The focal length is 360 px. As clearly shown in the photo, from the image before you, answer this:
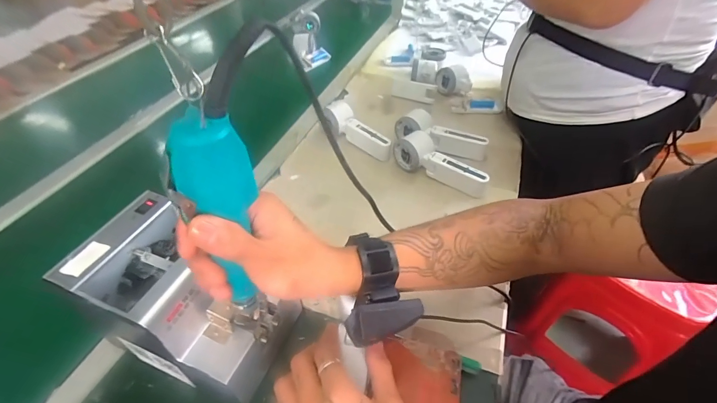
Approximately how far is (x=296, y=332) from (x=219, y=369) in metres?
0.110

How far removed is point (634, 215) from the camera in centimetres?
27.7

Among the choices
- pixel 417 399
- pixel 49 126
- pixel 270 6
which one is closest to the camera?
pixel 417 399

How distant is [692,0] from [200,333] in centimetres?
69.6

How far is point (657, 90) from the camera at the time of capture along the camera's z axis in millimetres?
509

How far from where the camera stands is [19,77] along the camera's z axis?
874 mm

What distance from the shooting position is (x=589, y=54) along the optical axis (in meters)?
0.534

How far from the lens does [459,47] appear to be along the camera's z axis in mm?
963

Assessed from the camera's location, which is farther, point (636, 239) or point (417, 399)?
point (417, 399)

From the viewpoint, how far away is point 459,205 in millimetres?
576

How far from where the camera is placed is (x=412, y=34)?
40.87 inches

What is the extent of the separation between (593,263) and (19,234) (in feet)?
2.391

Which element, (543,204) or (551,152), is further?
(551,152)

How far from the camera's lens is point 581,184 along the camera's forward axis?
25.81 inches

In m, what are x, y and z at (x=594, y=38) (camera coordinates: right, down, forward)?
(0.349, -0.242, 0.527)

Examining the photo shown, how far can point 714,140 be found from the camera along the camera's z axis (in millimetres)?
1266

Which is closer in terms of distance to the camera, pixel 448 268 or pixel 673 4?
pixel 448 268

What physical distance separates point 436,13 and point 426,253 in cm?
100.5

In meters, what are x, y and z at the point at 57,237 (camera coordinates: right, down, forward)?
(-0.461, 0.056, 0.544)

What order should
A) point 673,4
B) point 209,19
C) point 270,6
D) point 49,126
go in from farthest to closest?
point 270,6, point 209,19, point 49,126, point 673,4

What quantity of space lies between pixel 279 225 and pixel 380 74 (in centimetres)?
70.2

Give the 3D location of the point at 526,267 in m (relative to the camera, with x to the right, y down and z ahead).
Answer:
(0.172, 0.067, 0.363)

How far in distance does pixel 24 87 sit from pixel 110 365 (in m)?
0.871
